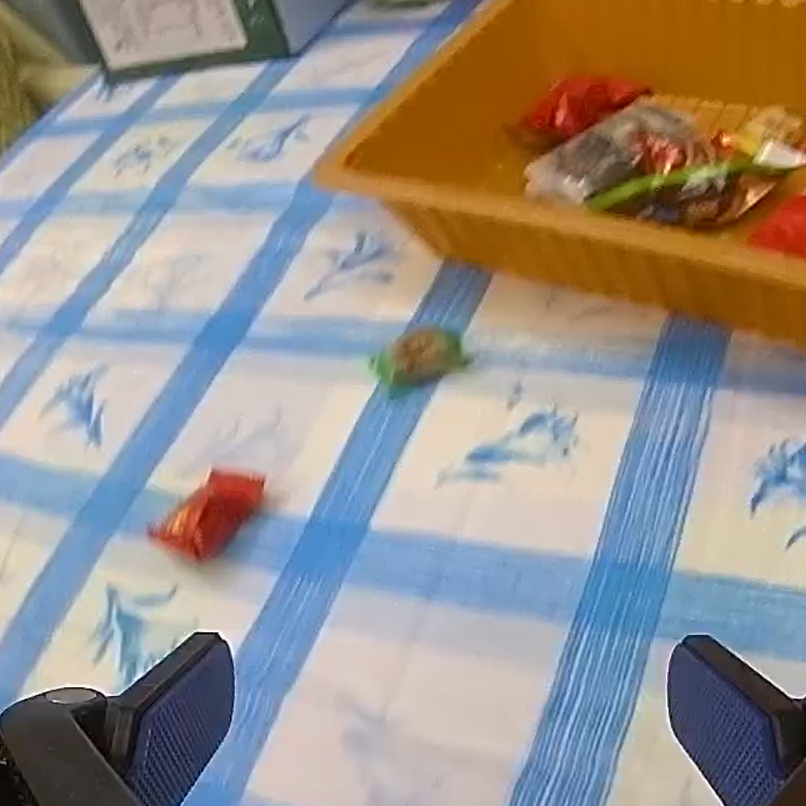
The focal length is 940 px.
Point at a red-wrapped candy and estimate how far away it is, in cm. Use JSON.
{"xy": [220, 507], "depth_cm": 36.4}
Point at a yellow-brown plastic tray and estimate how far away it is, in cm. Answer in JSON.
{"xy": [727, 50], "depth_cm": 45.2}
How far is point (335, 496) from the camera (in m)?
0.371
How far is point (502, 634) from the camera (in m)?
0.309
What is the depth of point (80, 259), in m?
0.558
